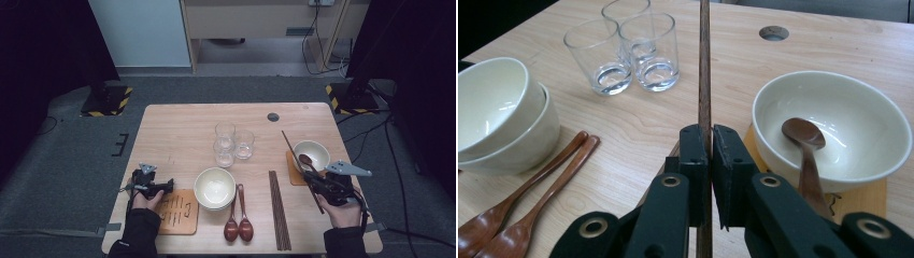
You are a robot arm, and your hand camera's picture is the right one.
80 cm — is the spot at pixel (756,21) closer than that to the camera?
yes

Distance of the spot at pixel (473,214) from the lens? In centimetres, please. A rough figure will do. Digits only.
25

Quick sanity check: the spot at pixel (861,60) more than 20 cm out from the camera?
yes

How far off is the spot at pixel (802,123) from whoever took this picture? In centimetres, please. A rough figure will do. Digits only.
25

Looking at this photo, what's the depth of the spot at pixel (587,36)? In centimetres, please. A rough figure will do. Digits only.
33

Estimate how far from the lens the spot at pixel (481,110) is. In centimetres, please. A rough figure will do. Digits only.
27

